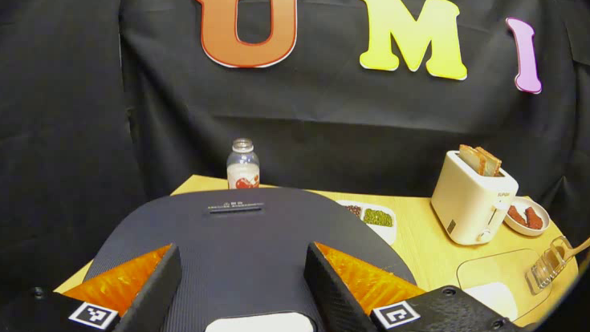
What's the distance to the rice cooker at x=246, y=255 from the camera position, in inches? 6.7 inches
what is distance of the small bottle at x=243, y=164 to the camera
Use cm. 45.4 centimetres
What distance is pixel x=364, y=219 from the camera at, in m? 0.517 metres
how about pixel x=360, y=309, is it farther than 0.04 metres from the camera Yes
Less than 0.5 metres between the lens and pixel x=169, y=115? No
